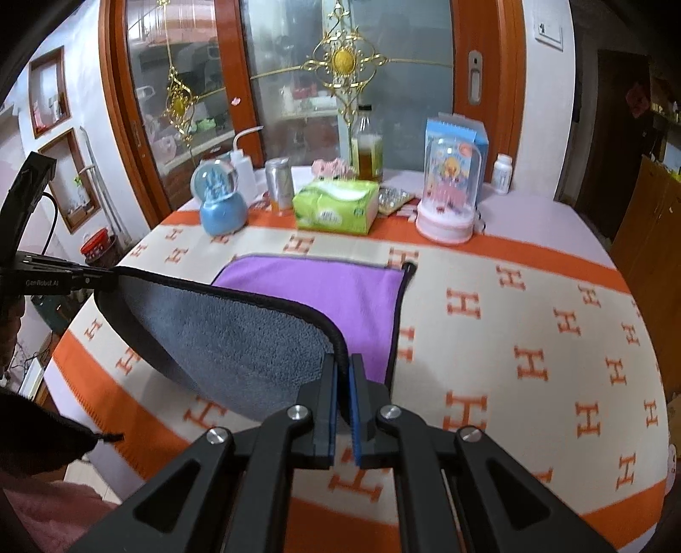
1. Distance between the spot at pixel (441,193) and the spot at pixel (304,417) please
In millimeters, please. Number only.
401
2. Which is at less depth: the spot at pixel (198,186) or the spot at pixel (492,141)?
spot at pixel (198,186)
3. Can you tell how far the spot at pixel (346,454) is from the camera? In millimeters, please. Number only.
205
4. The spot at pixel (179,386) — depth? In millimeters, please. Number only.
258
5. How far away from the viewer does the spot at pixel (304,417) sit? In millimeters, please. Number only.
72
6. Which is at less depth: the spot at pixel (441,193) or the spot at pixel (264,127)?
spot at pixel (441,193)
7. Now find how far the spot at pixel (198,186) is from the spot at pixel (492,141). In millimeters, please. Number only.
730
